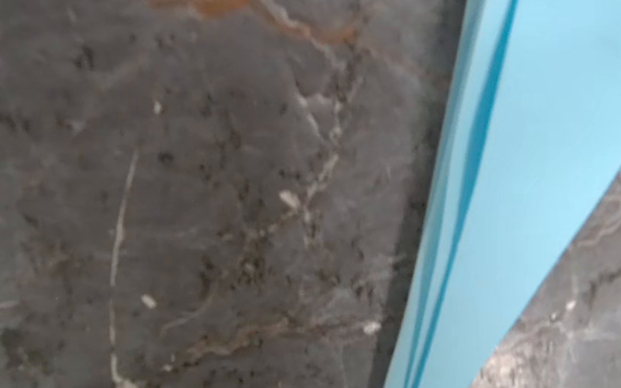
1. The surface at 258,247 is less than 0.056 m from camera, true?
a. No
b. Yes
a
2. The paper plane near 593,67 — depth?
a. 0.078 m
b. 0.049 m
c. 0.125 m
d. 0.201 m
a
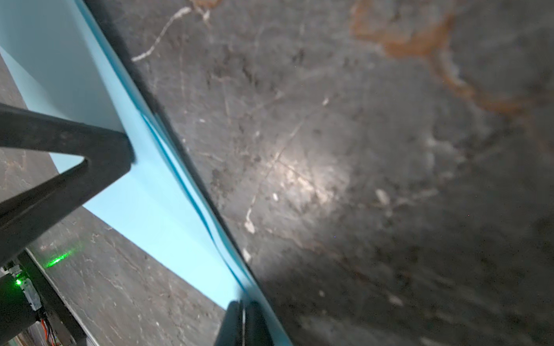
3. The surface at 309,111 is less than 0.03 m from camera, true?
a. No
b. Yes
a
4. The paper near 146,204 — depth?
a. 0.212 m
b. 0.029 m
c. 0.109 m
d. 0.056 m
c
